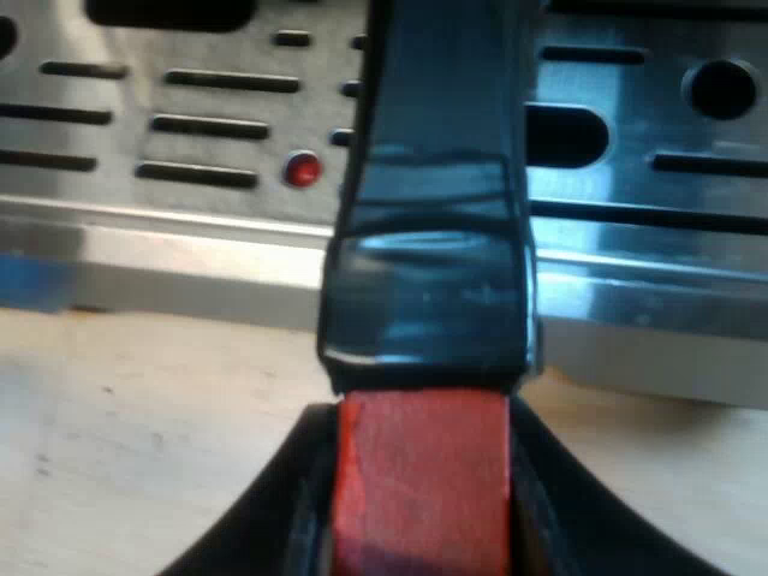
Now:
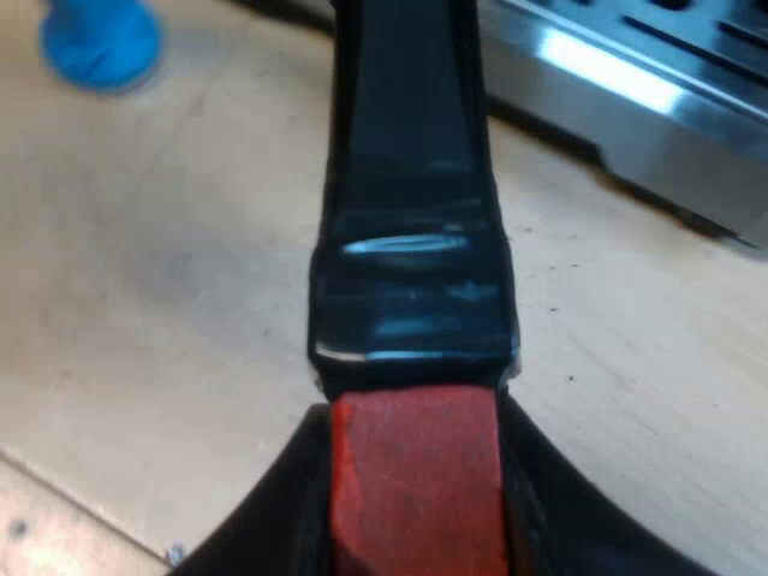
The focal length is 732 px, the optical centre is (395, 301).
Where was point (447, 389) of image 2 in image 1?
moved
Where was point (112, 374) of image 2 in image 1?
out of view
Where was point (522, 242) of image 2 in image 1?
hidden
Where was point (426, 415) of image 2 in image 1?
moved
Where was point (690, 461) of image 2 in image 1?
out of view
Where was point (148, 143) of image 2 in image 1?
[35, 456]
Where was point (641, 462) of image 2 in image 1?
out of view
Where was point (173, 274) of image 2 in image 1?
out of view
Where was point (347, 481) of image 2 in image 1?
moved
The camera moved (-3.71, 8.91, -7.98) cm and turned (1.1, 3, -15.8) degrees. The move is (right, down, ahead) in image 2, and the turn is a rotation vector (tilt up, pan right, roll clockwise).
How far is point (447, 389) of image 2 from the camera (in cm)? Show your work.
In image 1: it moved, so can't triangulate
Depth by eye: about 9.6 cm
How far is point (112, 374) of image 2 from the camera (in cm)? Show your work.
In image 1: out of view, so can't triangulate
Depth by eye: about 28.6 cm
